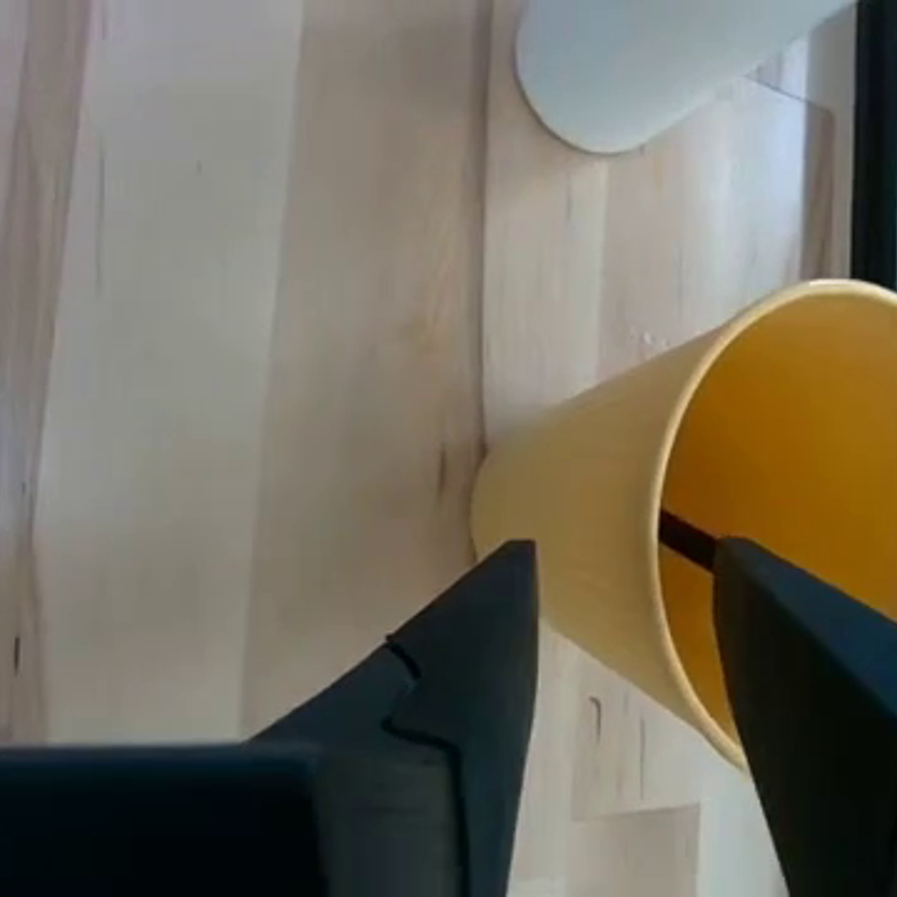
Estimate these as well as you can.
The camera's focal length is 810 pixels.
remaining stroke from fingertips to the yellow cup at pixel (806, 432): 0.065 metres.
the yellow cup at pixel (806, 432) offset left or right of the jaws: 0.040 metres right.
